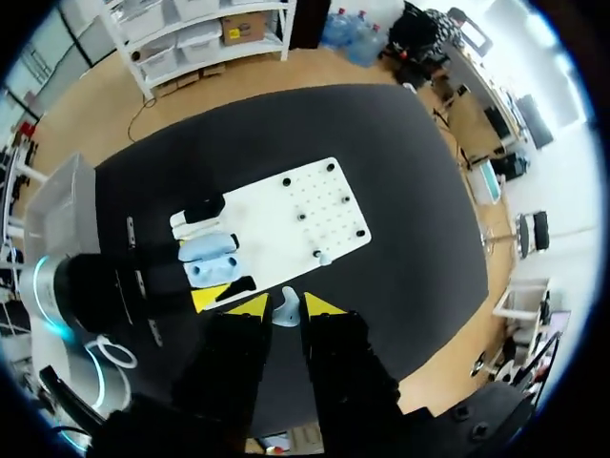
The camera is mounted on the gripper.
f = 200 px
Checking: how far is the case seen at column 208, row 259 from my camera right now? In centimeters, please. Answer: 26.8 cm
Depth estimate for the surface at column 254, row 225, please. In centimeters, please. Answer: 29.9 cm
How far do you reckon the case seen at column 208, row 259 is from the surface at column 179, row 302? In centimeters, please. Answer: 9.8 cm
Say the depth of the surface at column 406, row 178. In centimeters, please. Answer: 35.8 cm
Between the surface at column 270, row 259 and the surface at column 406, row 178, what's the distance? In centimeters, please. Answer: 30.7 cm
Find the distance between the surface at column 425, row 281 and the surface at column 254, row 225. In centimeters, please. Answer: 34.2 cm
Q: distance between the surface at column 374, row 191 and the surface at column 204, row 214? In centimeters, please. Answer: 28.5 cm
